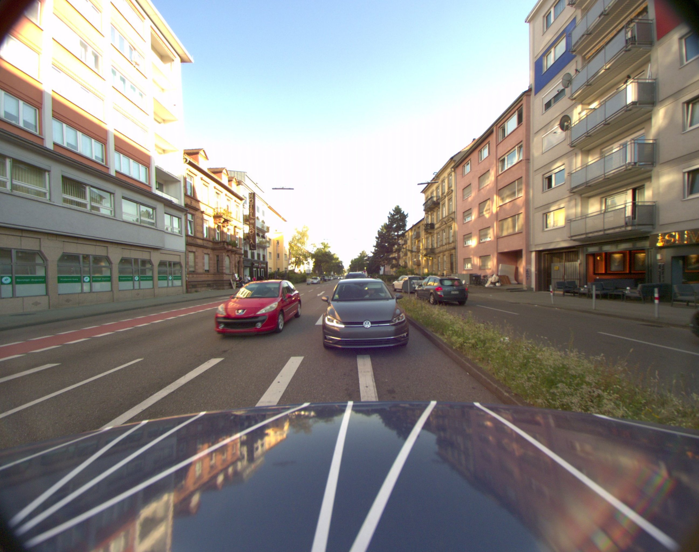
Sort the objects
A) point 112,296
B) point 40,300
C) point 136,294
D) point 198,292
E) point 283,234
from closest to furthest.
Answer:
1. point 40,300
2. point 112,296
3. point 136,294
4. point 198,292
5. point 283,234

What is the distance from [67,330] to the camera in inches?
361

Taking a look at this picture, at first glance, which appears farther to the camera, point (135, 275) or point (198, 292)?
point (198, 292)

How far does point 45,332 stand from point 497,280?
27.8 metres

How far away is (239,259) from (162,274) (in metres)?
13.5

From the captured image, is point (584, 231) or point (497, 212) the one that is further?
point (497, 212)

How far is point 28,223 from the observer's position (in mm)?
11579

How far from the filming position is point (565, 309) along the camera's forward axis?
11.1 metres

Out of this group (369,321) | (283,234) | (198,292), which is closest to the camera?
(369,321)

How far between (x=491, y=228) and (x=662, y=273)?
1417 cm

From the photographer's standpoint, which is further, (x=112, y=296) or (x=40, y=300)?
(x=112, y=296)

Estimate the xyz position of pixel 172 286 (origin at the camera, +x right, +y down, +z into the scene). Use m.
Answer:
(-15.74, 0.67, 21.67)

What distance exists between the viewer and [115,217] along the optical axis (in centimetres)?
1597

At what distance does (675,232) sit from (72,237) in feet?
96.7

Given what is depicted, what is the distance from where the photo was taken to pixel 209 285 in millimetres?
27408

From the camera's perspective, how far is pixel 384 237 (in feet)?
160

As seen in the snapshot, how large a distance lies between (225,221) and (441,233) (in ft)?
98.1

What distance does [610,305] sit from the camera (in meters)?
11.7

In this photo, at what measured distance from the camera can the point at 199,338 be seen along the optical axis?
7.03m

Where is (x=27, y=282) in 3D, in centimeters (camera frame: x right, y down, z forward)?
(-1568, 20, 1191)

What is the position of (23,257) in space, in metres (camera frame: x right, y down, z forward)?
(-16.12, -1.03, 12.07)

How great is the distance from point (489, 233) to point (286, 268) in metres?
40.4

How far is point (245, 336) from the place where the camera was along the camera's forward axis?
20.0 ft
